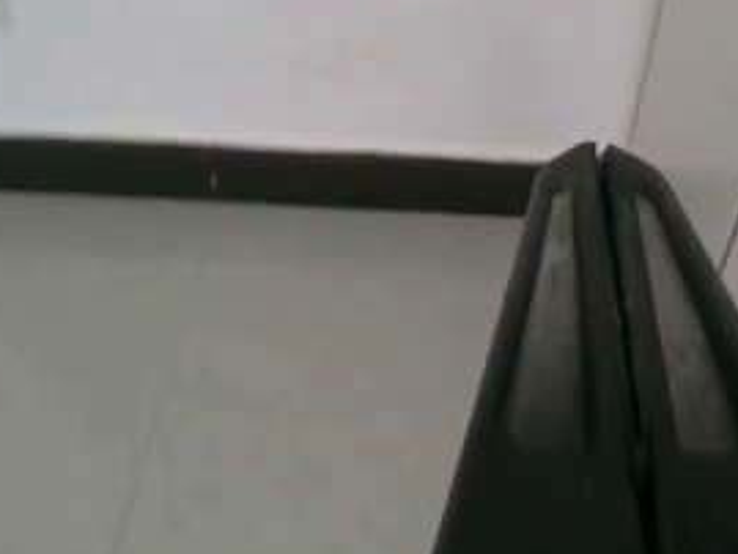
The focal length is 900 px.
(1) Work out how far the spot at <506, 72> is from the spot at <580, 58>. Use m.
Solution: 0.063
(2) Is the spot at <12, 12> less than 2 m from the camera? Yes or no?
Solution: yes
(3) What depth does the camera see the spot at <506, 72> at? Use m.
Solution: 0.734
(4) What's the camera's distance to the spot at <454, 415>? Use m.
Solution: 0.719
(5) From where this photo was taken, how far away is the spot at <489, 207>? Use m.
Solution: 0.828
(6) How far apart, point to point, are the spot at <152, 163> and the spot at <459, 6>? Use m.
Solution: 0.310
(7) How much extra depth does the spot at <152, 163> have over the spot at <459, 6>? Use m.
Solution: 0.128
